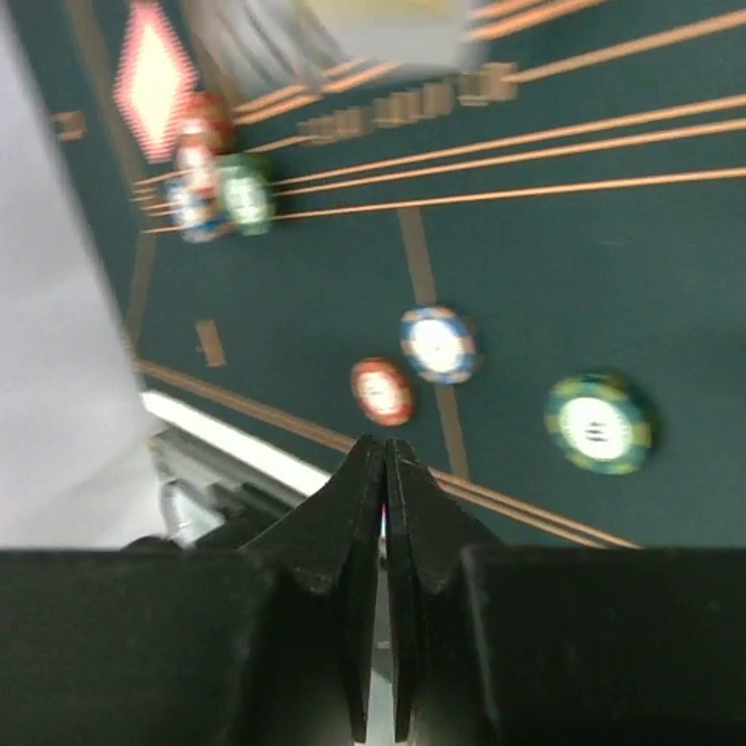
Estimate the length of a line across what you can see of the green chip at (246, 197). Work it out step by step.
True size ≈ 4.4 cm
Edge pixels: (239, 155), (252, 233)
Apparent size = √((252 - 239)² + (233 - 155)²) = 79 px
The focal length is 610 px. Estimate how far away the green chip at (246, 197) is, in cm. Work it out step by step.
Distance from the camera = focal length × true size / apparent size = 610 × 4.4 / 79 = 34.0 cm
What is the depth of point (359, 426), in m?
0.394
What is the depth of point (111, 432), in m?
0.788
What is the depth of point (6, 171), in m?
0.674
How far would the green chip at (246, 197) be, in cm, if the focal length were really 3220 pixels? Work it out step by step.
Distance from the camera = focal length × true size / apparent size = 3220 × 4.4 / 79 = 179.3 cm
